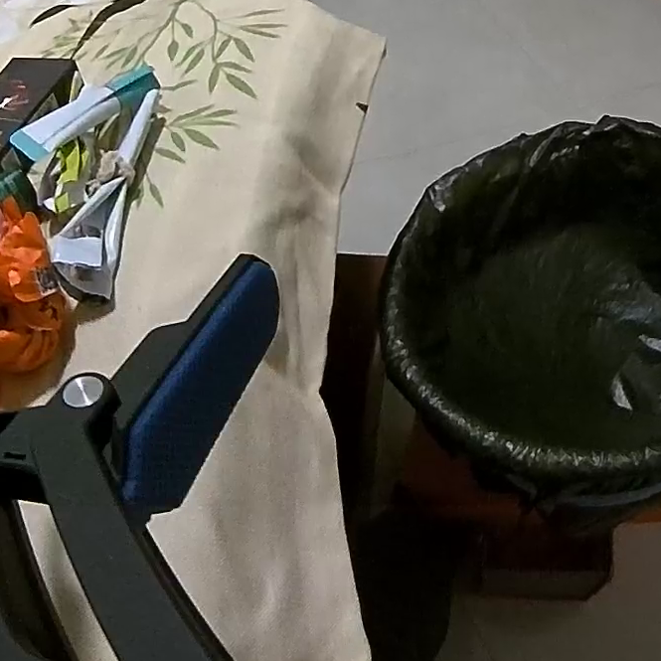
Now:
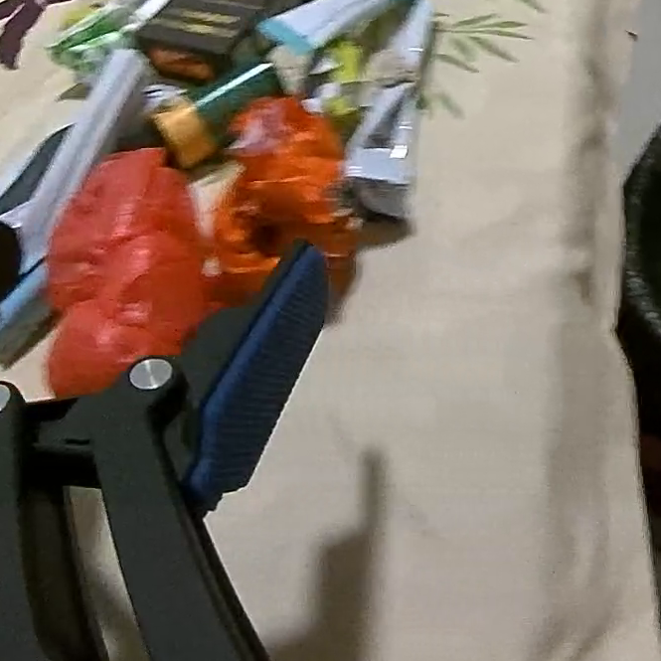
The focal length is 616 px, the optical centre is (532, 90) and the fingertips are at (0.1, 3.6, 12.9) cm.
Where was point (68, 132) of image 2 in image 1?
out of view
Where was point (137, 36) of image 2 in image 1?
out of view
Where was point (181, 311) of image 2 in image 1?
out of view
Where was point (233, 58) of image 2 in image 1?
[0, 166]
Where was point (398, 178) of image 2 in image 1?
[102, 262]
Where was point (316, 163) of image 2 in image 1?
[23, 253]
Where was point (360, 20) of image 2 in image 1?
[88, 125]
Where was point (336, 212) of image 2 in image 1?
[43, 292]
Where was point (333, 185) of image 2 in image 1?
[38, 270]
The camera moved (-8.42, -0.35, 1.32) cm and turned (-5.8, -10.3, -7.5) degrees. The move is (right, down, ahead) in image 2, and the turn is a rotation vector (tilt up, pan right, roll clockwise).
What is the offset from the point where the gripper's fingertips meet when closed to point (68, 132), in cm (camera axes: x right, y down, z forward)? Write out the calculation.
Same point in image 1: out of view, so can't triangulate
Depth by eye ~ 17.5 cm
Right of the camera ~ -16.8 cm
Down from the camera ~ 1.5 cm
Offset = (right, down, depth) - fingertips = (-16.8, 1.5, 17.5) - (0.1, 3.6, 12.9) = (-16.9, -2.1, 4.6) cm
Is that point where the fingertips would close? no
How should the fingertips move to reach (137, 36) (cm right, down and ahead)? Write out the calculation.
Same point in image 1: out of view, so can't triangulate
Depth by eye ~ 22.8 cm
Right of the camera ~ -17.2 cm
Down from the camera ~ -2.3 cm
Offset = (right, down, depth) - fingertips = (-17.2, -2.3, 22.8) - (0.1, 3.6, 12.9) = (-17.3, -5.9, 9.9) cm
Is that point where the fingertips would close? no
